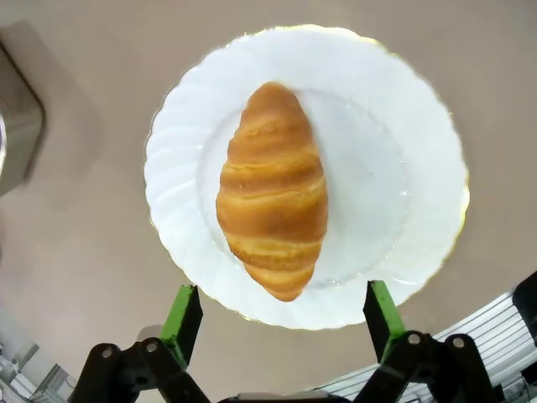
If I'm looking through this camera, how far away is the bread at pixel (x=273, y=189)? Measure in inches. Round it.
Close to 6 inches.

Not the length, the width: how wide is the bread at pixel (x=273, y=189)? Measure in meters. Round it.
Roughly 0.06 meters.

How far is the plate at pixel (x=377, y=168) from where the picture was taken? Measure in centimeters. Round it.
Its depth is about 18 centimeters.

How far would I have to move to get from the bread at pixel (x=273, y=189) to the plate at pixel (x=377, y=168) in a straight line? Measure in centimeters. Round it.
7 centimeters or so.

